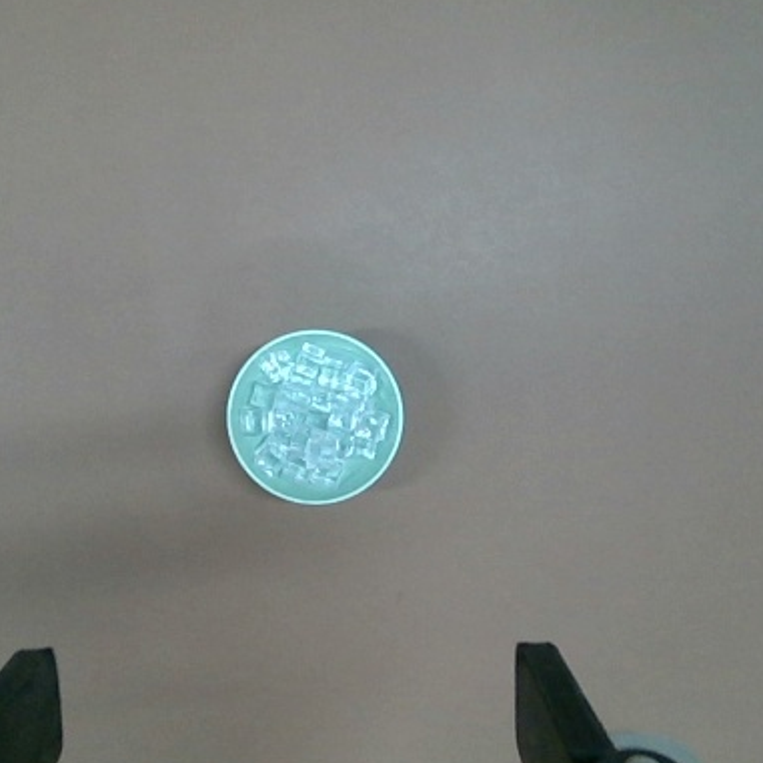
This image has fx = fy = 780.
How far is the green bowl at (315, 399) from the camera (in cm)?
60.3
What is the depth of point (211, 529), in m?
0.66
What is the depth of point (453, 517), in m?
0.65
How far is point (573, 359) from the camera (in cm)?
64.3
